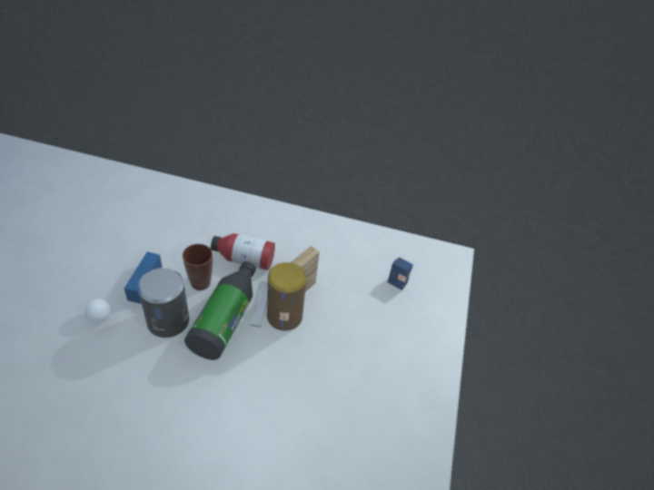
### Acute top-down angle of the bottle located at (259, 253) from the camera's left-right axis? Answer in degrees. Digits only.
13

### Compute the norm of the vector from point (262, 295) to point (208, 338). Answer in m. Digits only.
0.170

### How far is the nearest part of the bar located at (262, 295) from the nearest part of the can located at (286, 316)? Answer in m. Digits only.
0.006

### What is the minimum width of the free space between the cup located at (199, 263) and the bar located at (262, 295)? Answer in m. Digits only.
0.092

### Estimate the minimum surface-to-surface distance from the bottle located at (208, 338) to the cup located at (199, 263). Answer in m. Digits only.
0.024

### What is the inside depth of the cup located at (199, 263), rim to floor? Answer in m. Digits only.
0.080

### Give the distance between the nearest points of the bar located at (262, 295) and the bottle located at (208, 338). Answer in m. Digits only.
0.013

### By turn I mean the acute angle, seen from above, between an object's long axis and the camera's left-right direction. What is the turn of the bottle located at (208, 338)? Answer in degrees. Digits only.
72

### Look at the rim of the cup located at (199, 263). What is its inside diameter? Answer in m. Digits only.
0.051

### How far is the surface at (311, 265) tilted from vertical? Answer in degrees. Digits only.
1

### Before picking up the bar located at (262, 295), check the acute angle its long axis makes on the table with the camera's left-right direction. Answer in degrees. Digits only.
83

